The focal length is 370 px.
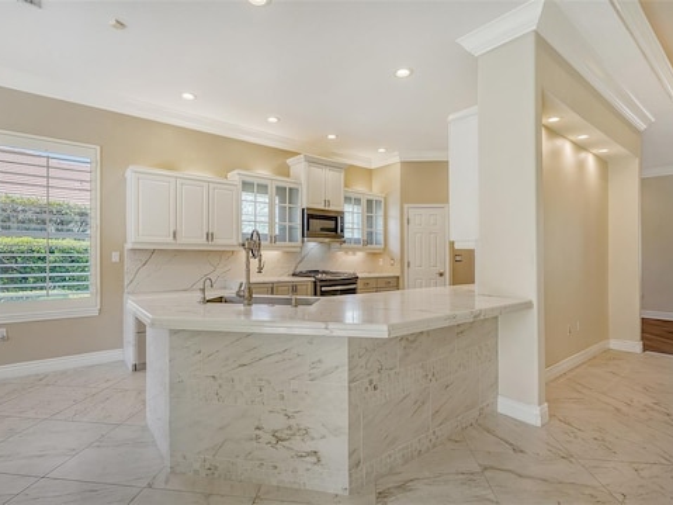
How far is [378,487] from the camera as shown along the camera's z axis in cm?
190

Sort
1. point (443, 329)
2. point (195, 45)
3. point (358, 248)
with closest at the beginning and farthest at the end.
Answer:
1. point (443, 329)
2. point (195, 45)
3. point (358, 248)

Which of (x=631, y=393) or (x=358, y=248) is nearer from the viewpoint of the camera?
(x=631, y=393)

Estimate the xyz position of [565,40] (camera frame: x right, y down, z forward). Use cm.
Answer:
(173, -161, 289)

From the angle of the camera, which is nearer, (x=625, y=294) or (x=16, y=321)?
(x=16, y=321)

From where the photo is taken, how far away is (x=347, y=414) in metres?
1.86

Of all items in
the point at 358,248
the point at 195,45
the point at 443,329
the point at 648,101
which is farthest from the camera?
the point at 358,248

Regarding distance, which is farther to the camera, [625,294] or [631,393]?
[625,294]

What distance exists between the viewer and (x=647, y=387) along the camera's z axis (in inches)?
136

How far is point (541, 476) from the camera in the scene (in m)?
2.03

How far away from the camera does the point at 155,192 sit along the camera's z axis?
159 inches

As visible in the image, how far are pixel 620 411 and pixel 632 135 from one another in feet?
11.1

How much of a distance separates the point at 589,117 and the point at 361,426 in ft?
11.2

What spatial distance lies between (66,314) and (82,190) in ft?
4.34

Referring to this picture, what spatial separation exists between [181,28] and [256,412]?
9.36 feet

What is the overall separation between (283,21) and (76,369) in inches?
152

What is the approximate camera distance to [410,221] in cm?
644

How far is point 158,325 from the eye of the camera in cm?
176

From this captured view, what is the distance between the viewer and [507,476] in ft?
6.64

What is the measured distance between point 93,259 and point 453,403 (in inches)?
150

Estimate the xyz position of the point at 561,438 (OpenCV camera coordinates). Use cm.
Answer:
(144, 120, 246)

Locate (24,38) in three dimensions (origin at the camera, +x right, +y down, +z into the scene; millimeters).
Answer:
(-2590, -1770, 2949)

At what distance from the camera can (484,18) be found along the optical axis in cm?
273
